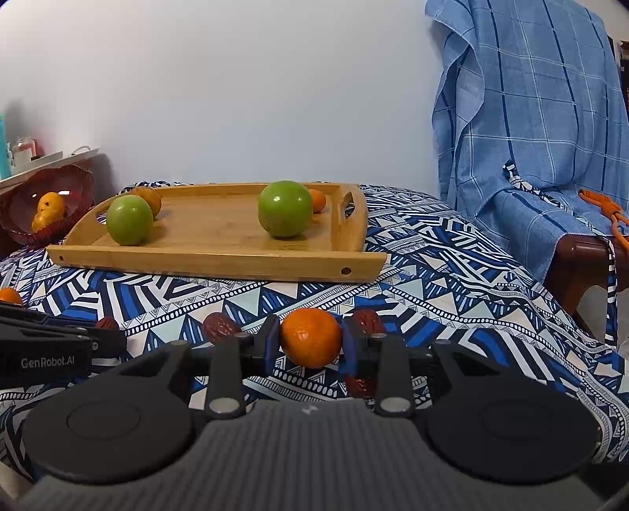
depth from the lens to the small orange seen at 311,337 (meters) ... 0.127
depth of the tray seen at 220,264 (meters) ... 0.238
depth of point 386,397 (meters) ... 0.060
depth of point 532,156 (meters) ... 0.496
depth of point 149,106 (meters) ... 0.635
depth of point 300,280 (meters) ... 0.243
